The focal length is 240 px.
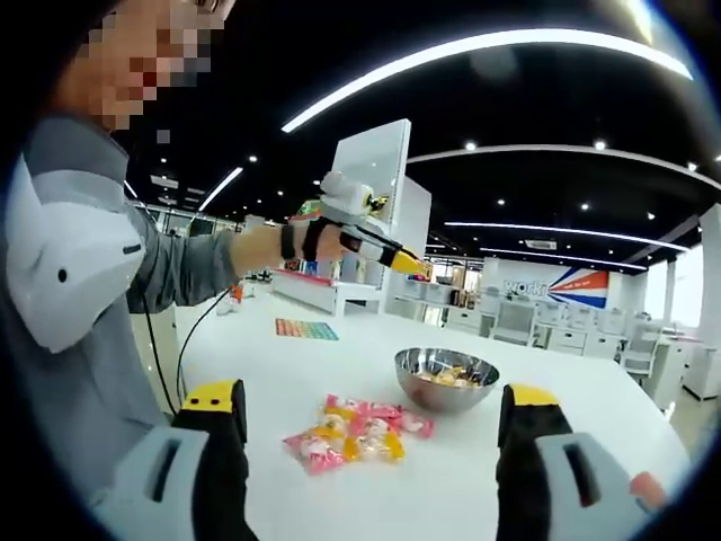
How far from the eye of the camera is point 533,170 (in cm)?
276.7

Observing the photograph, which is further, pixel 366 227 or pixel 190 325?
pixel 190 325

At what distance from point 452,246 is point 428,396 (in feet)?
19.31

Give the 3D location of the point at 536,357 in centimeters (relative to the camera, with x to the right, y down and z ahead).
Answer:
(66.4, 34.4, 73.5)

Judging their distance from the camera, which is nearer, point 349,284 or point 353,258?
point 349,284

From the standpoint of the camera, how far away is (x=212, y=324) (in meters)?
0.62

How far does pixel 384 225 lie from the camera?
1365 mm

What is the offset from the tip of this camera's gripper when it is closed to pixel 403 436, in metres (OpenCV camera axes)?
(0.038, 0.192, 0.164)

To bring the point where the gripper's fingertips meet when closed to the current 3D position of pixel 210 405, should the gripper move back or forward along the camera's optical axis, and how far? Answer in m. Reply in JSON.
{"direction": "back", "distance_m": 0.052}

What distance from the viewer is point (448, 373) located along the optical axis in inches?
16.71

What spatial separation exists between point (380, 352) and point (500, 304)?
1891 mm

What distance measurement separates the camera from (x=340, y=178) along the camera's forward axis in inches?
13.20

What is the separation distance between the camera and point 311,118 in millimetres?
2210

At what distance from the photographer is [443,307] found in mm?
2639

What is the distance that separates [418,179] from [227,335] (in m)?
4.28

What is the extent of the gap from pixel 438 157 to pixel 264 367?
3.35m

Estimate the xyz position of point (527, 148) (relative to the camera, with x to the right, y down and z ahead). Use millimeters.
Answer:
(1874, -1478, 2091)

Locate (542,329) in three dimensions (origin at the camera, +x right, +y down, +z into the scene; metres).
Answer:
(1.786, 0.600, 1.949)

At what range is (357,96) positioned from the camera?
2.23 meters

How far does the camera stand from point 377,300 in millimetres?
1392

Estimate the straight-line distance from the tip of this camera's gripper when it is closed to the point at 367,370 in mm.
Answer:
455

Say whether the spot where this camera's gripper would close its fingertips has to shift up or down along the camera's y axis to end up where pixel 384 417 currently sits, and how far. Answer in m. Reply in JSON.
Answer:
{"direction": "down", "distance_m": 0.164}

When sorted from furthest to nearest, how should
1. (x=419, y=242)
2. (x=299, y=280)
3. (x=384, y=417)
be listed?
(x=419, y=242) → (x=299, y=280) → (x=384, y=417)

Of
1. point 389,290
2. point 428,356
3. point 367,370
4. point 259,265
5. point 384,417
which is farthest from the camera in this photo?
point 389,290

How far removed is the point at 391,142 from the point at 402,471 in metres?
1.71

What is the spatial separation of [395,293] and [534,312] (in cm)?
184.8
